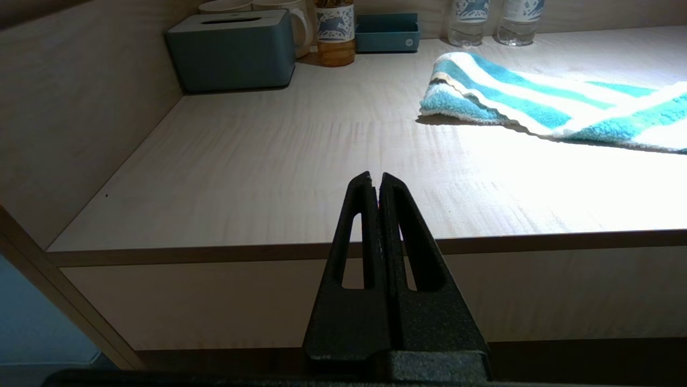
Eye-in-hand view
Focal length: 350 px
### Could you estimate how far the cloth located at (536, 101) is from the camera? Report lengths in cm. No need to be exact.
In this image, the depth of the cloth located at (536, 101) is roughly 40 cm.

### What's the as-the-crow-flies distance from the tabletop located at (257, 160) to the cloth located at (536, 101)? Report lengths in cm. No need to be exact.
Straight-line distance, the tabletop located at (257, 160) to the cloth located at (536, 101): 33 cm.

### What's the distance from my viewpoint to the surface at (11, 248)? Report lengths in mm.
The z-distance from the camera to the surface at (11, 248) is 282 mm.

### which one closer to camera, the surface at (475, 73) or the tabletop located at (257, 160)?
Between the surface at (475, 73) and the tabletop located at (257, 160), the one closer to the camera is the tabletop located at (257, 160).

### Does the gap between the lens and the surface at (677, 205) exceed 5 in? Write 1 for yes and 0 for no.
1

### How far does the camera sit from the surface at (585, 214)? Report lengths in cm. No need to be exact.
The camera is separated from the surface at (585, 214) by 29 cm.

